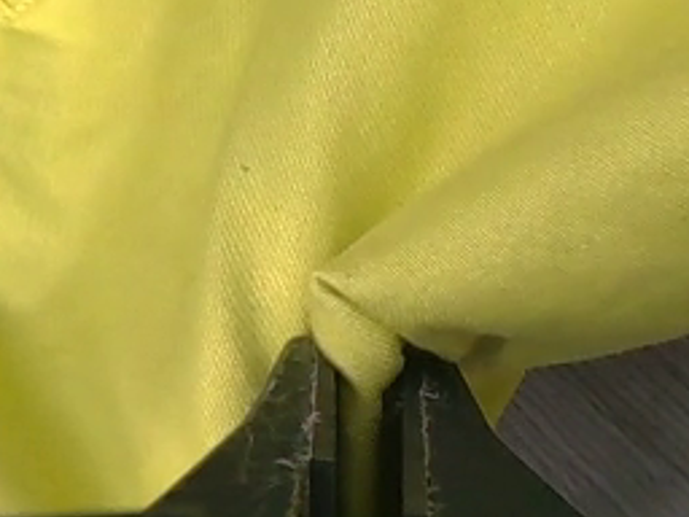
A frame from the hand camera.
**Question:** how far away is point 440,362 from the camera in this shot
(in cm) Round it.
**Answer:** Maybe 14 centimeters.

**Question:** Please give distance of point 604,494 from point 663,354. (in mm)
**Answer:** Around 41 millimeters.

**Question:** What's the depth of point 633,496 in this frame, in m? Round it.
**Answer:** That's 0.28 meters.

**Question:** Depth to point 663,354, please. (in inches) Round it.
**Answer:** Its depth is about 11 inches.

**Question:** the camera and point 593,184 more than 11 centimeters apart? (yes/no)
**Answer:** yes

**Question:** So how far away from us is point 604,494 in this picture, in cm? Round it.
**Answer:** Roughly 28 centimeters from the viewpoint.

